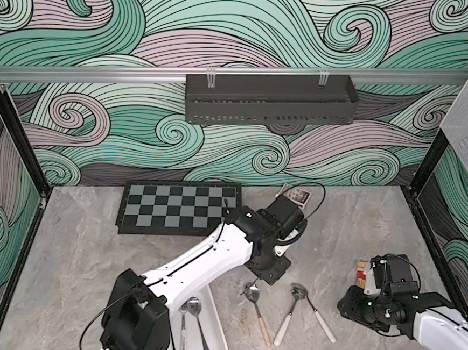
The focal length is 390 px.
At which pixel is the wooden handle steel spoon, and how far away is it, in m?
(252, 291), 0.973 m
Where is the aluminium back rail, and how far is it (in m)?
(235, 72), 0.953 m
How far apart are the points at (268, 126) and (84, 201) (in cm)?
59.9
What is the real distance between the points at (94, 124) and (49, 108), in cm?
12.1
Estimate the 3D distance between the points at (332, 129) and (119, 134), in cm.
61.7
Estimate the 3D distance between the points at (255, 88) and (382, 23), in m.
0.319
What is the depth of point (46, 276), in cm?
103.3
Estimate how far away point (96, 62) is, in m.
0.972
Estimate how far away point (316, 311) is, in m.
0.956
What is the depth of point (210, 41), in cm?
91.1
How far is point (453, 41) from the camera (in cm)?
93.2
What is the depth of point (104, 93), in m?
1.034
